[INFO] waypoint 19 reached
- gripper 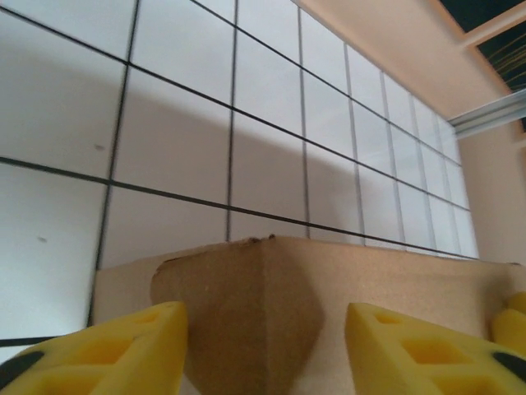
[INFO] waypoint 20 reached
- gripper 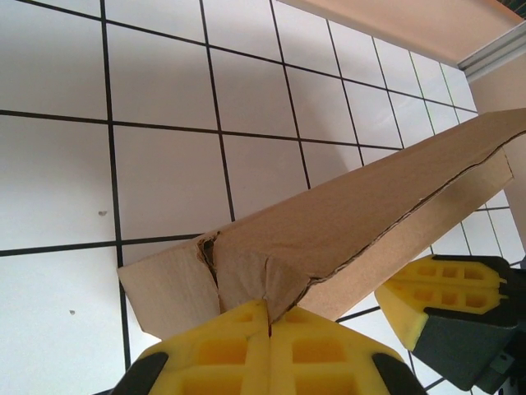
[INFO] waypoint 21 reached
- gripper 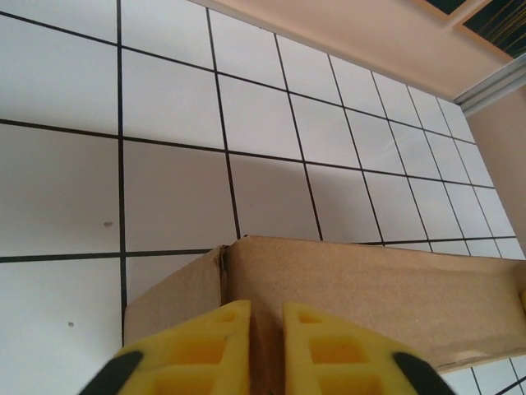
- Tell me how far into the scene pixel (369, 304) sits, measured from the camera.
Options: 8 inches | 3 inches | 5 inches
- 5 inches
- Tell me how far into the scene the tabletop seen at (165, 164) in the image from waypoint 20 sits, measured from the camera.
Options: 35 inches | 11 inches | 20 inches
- 11 inches
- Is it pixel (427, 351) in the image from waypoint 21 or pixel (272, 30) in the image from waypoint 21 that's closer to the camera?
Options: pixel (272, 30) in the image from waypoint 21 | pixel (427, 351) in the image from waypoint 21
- pixel (427, 351) in the image from waypoint 21
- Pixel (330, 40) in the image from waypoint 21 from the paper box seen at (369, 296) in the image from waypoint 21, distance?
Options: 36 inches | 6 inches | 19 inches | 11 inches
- 19 inches
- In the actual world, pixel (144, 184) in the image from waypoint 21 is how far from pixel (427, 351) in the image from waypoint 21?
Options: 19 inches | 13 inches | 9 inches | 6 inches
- 9 inches
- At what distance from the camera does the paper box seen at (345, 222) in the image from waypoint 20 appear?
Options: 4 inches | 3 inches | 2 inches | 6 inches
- 4 inches
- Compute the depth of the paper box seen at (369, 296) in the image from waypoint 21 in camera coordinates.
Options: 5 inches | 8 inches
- 5 inches
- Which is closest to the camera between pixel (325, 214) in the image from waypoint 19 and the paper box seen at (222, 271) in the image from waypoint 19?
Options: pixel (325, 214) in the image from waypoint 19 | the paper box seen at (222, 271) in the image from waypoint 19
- the paper box seen at (222, 271) in the image from waypoint 19
